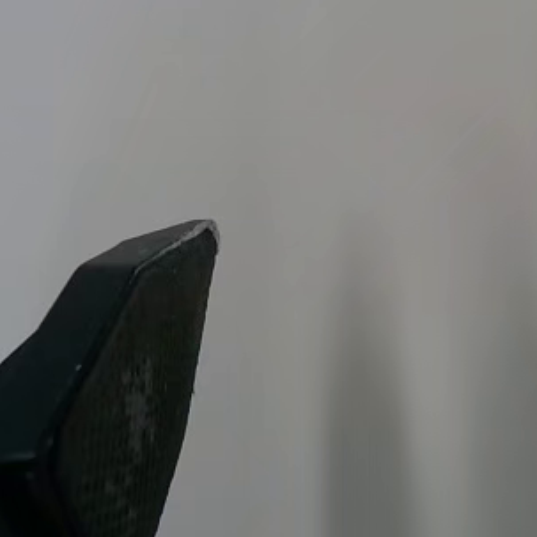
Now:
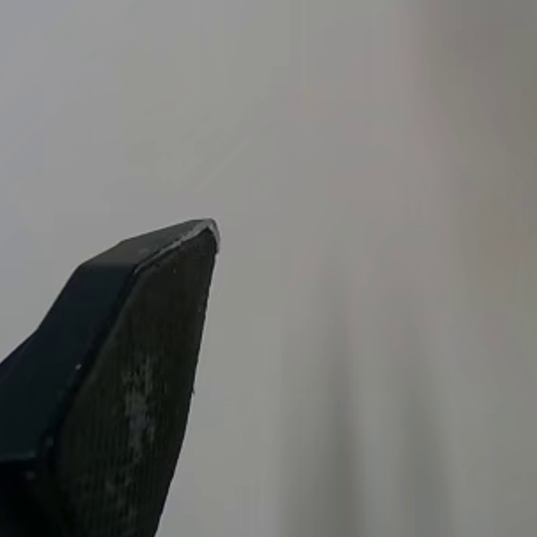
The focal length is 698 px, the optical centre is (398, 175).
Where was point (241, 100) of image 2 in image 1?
out of view
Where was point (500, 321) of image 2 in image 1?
out of view
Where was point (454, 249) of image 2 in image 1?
out of view
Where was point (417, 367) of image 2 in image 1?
out of view
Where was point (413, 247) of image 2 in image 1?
out of view
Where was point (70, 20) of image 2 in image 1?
out of view
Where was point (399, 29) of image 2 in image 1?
out of view
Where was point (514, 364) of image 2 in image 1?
out of view
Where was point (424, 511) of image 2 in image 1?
out of view
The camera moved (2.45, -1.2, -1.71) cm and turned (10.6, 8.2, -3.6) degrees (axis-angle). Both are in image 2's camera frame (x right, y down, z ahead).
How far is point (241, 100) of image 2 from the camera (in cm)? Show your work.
Match in image 1: out of view, so can't triangulate
Estimated depth ~ 23.0 cm
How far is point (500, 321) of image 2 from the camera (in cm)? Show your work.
Match in image 1: out of view, so can't triangulate
Estimated depth ~ 18.1 cm
